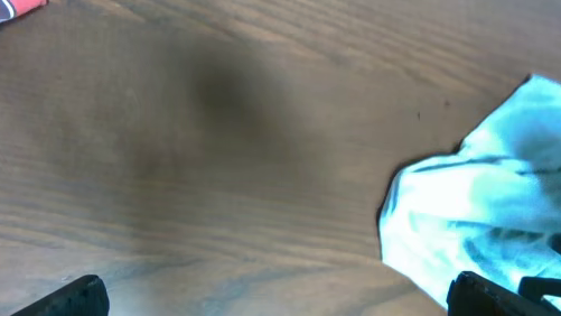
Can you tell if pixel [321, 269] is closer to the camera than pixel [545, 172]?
yes
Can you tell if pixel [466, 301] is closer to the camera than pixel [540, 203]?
yes
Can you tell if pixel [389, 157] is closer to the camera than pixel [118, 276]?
no
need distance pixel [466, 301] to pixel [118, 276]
My estimate is 22.1 cm.
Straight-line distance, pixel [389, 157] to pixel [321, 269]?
Around 11.7 cm.
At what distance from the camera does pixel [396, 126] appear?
Maybe 33.6 cm.
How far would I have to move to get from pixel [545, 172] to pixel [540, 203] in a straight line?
Around 3.7 cm, point to point.
